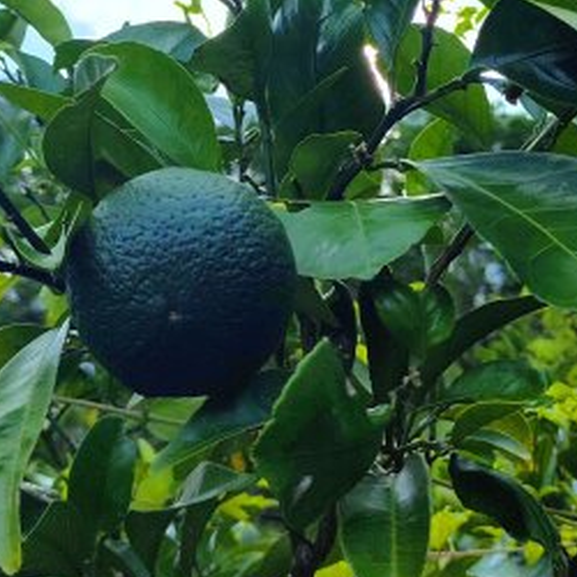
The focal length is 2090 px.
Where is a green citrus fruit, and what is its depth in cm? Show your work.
Position in the image: (181, 282)
Edge pixels: (171, 393), (192, 169)
Size in the image = √((192 - 171)² + (393 - 169)²) = 225 px
Actual size ≈ 6.2 cm
Distance from the camera = focal length · actual size / size in the image = 2090 · 6.2 / 225 = 57.6 cm
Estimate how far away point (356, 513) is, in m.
0.594
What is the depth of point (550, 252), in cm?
56.9
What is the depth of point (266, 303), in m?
0.574
